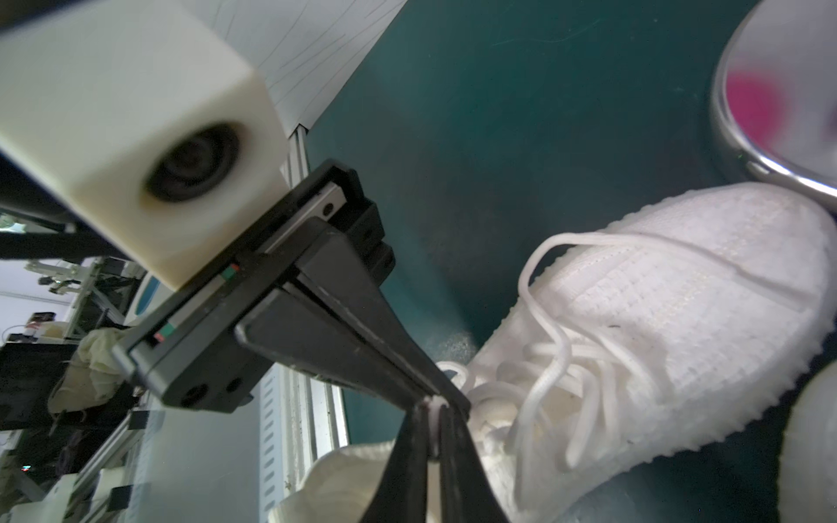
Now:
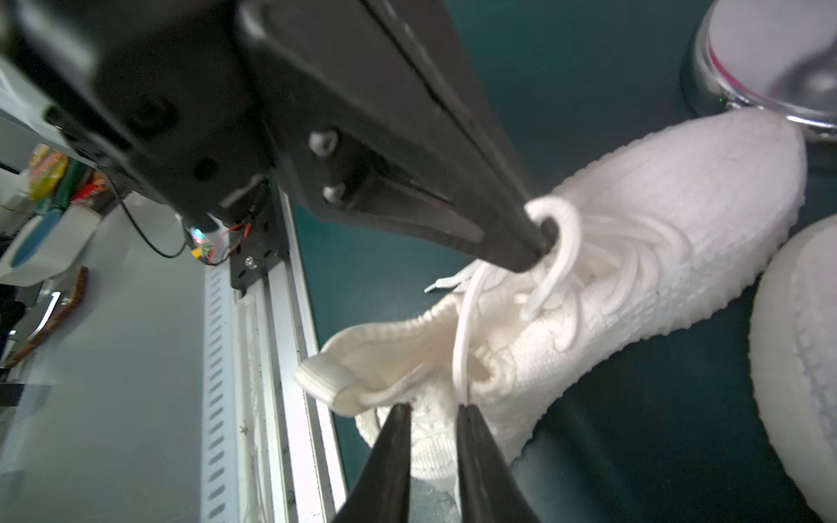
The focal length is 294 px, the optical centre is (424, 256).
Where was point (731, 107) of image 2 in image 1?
[752, 167]
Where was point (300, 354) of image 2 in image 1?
[329, 417]
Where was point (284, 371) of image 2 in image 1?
[318, 431]
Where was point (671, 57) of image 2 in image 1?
[690, 91]
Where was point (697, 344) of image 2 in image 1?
[715, 468]
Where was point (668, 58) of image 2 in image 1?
[687, 92]
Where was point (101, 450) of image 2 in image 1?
[195, 480]
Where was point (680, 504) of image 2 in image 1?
out of view
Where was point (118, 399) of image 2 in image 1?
[205, 436]
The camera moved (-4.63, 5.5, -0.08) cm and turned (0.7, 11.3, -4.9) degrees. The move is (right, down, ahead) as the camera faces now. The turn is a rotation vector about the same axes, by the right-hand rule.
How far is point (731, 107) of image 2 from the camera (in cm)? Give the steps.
Same point in image 1: (752, 167)
Lens distortion: small, but non-square pixels can throw off triangulation
Estimated depth ≈ 16.4 cm
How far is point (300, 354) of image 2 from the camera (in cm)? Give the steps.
Same point in image 1: (329, 417)
Lens distortion: small, but non-square pixels can throw off triangulation
Estimated depth ≈ 24.8 cm
